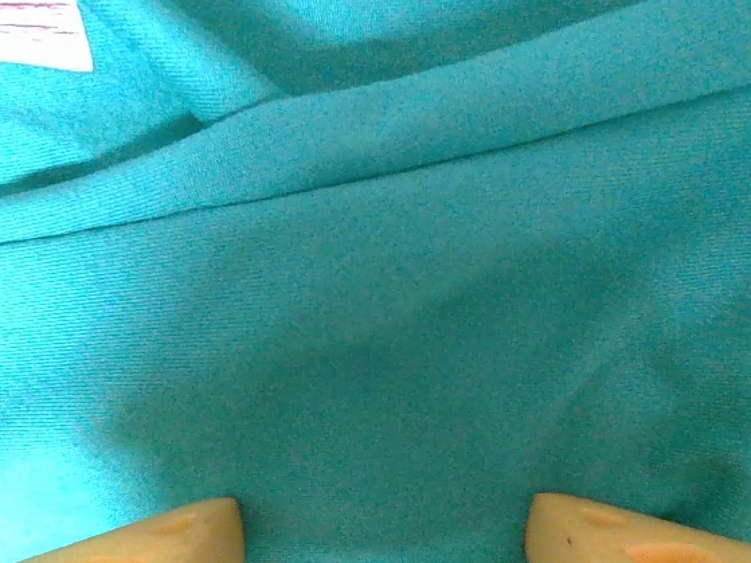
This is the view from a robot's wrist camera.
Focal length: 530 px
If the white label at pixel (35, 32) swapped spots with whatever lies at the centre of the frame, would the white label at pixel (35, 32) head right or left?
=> right
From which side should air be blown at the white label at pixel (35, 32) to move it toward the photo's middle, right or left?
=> left
